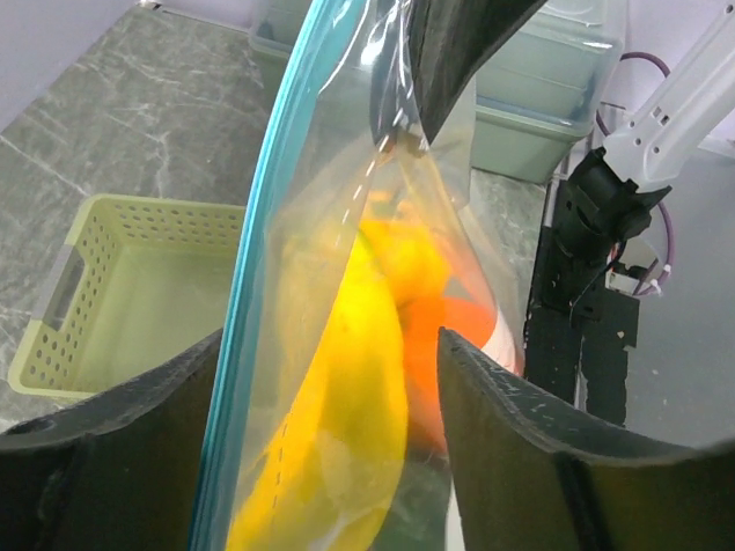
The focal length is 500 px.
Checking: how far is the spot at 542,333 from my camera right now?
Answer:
22 inches
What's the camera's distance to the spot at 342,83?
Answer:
4 inches
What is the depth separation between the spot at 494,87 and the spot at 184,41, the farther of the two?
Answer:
7 inches
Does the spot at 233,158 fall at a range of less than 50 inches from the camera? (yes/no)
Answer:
yes
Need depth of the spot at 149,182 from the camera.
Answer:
24 inches
